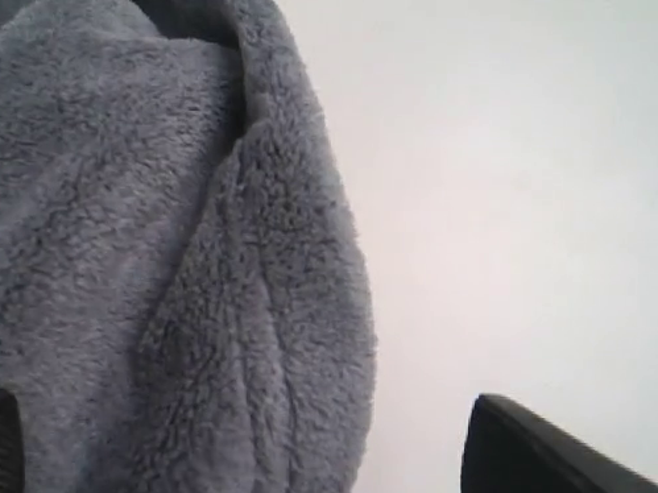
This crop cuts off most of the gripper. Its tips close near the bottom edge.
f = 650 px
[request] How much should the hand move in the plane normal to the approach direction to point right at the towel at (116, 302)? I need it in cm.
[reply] Left 2.5 cm, up 2.6 cm
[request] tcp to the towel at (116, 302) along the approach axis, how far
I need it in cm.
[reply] 2.1 cm
